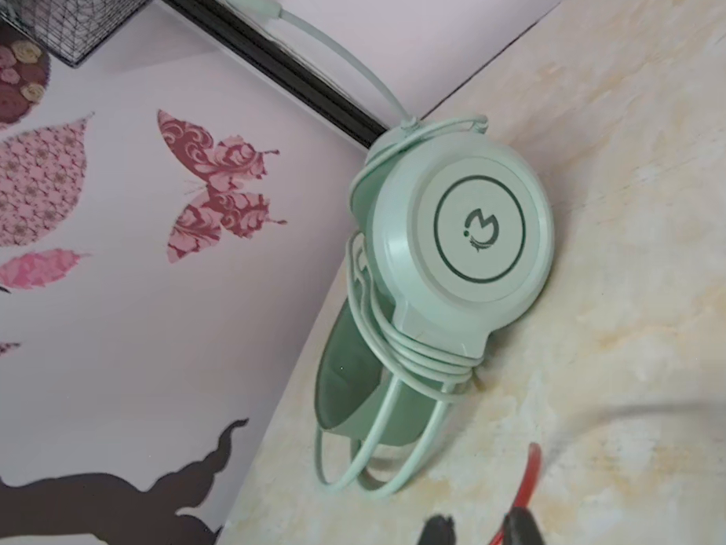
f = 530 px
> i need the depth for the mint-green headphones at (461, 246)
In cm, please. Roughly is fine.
26cm.
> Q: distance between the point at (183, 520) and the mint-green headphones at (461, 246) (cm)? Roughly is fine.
52cm.
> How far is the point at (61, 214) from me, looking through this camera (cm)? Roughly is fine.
65cm.
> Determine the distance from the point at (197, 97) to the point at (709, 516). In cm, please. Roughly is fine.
71cm.
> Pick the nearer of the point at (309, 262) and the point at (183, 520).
The point at (183, 520).
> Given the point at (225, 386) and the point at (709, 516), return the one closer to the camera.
The point at (709, 516).
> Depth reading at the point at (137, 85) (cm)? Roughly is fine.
70cm.
